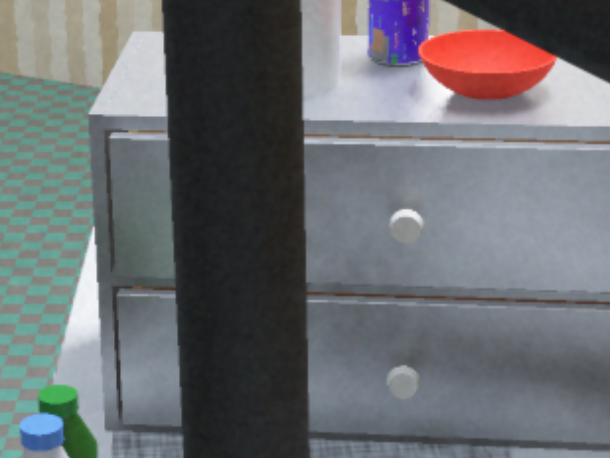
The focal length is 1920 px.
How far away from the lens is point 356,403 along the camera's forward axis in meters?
1.64

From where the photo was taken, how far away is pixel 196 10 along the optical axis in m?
1.00

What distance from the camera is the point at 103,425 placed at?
1.69 meters

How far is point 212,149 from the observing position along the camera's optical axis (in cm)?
103.1

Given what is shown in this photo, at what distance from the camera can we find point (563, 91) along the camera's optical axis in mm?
1609

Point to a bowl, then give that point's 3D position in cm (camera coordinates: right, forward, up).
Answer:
(488, 58), at (15.7, 164.9, 14.6)

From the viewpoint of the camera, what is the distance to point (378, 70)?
166.4 centimetres

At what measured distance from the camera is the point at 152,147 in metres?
1.56

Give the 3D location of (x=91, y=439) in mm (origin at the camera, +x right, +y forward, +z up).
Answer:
(-162, 1452, -160)

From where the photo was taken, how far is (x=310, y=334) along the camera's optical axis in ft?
5.30
